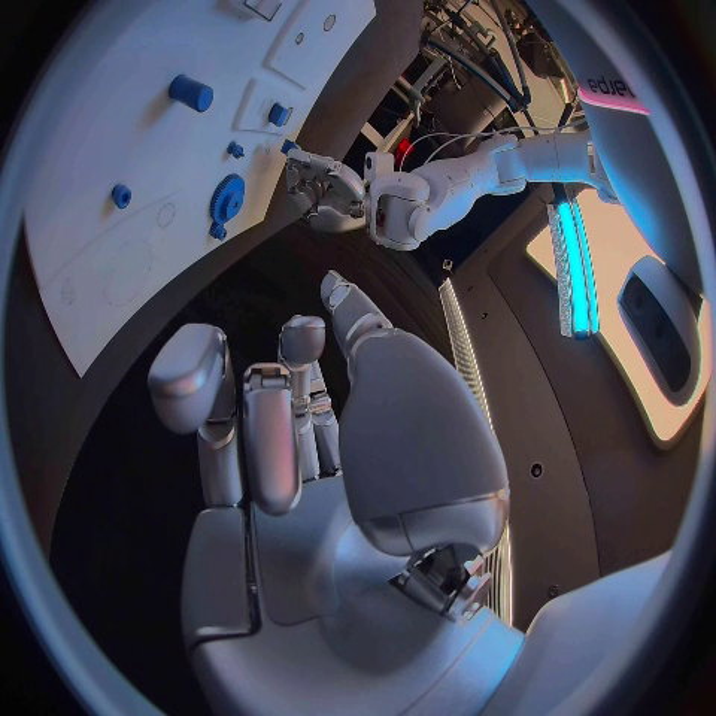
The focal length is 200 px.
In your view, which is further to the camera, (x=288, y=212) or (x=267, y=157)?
(x=288, y=212)

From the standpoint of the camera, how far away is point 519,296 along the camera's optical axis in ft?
5.092

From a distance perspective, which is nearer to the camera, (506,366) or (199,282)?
(199,282)

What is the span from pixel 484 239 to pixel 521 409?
2.344 meters

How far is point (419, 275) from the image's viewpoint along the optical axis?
8.854ft

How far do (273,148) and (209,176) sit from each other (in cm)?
12.5

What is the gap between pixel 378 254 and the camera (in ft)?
6.430

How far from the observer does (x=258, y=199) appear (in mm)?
303

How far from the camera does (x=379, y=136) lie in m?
1.194

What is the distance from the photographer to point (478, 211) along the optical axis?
2325 mm

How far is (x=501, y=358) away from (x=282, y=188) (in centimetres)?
186.2

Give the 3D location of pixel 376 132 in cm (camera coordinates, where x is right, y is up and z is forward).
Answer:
(18.9, 140.3, 118.2)

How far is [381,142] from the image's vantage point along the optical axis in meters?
1.204

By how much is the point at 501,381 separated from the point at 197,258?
6.178 feet

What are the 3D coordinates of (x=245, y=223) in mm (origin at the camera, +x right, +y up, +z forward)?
(-199, 201, 313)

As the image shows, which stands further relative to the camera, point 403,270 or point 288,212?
point 403,270

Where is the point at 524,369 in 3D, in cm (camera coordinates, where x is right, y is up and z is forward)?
(135.0, -7.1, 124.2)

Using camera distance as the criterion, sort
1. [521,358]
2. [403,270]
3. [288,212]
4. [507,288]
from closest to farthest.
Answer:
[288,212], [521,358], [507,288], [403,270]

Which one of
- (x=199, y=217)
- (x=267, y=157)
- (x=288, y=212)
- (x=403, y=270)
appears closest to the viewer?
(x=199, y=217)

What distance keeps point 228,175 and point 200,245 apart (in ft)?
0.299

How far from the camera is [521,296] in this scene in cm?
153.1

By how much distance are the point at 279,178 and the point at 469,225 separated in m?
3.124

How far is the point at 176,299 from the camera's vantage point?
24.6 cm
